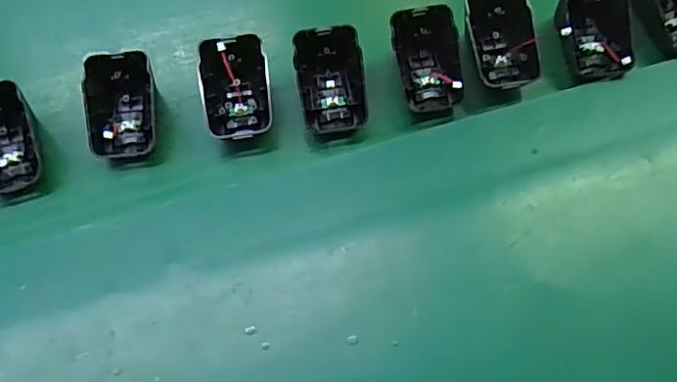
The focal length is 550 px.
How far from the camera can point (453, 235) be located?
345mm

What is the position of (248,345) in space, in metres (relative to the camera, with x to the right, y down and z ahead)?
(-0.051, 0.087, 0.310)

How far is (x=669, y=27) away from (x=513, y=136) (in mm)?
159

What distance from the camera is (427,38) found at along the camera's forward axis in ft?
1.261

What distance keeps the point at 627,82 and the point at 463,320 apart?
209 mm

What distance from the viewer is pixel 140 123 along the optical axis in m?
0.371

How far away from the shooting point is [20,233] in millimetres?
349

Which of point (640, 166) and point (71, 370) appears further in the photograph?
point (640, 166)

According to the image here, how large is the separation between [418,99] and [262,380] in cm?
21.2

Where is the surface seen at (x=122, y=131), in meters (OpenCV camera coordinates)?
(-0.145, -0.040, 0.372)

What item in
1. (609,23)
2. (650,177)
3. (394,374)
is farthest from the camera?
(609,23)

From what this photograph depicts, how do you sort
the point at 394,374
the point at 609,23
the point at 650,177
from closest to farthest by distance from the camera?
the point at 394,374 → the point at 650,177 → the point at 609,23

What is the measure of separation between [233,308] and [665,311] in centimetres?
25.0

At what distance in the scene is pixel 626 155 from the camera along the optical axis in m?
0.360

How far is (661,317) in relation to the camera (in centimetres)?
31.9

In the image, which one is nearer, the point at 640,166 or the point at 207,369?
the point at 207,369

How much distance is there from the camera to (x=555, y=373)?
0.311m

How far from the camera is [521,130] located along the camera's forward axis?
370 mm

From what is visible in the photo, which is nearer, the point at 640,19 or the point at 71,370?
the point at 71,370

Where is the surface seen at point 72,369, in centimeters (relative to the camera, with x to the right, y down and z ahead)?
(-14.6, 9.8, 30.5)

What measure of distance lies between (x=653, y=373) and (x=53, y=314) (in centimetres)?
33.9

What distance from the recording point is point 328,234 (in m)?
0.339

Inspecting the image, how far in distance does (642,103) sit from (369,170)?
194mm
